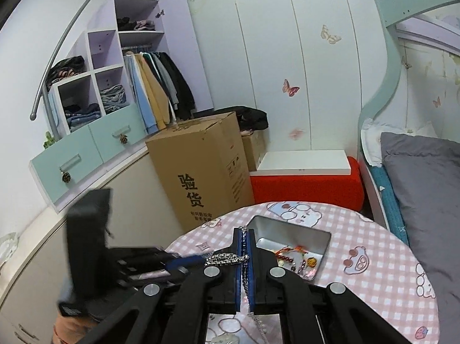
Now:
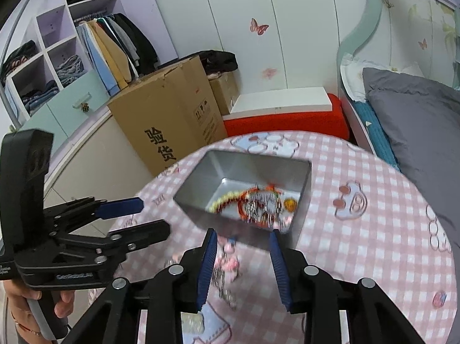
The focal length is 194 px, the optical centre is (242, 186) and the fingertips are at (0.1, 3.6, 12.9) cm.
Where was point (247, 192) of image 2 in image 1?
[280, 250]
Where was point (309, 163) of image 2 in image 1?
[329, 234]
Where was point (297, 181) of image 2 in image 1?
[319, 245]
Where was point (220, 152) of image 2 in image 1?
[261, 217]
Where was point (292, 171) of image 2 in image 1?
[316, 238]
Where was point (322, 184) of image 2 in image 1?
[336, 248]
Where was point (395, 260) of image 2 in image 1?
[386, 304]
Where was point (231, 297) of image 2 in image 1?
[262, 325]
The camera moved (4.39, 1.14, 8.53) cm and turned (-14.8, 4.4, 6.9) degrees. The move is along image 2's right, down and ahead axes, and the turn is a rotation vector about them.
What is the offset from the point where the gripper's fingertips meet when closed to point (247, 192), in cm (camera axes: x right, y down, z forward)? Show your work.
Same point in image 1: (280, 250)
Lens distortion: too large to triangulate
Depth: about 26.6 cm
Right of the camera = (x - centre x) * depth / focal length = (247 - 242) * 26.6 / 194 = 0.7 cm
Down from the camera = (y - centre y) * depth / focal length = (192 - 186) * 26.6 / 194 = 0.8 cm
Offset = (right, down, depth) - fingertips = (0.7, 0.8, 26.6) - (0.1, 3.6, 12.9) = (0.6, -2.8, 13.7) cm
Would closing now pinch that exact spot? no
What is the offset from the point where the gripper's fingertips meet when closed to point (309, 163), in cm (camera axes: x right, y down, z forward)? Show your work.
Same point in image 1: (329, 234)
Lens distortion: too large to triangulate
Depth: about 20.3 cm
Right of the camera: about 7.3 cm
Down from the camera: about -2.6 cm
Offset = (right, down, depth) - fingertips = (7.3, -2.6, 20.3) - (0.1, 3.6, 12.9) = (7.2, -6.2, 7.4) cm
Would closing now pinch that exact spot? no
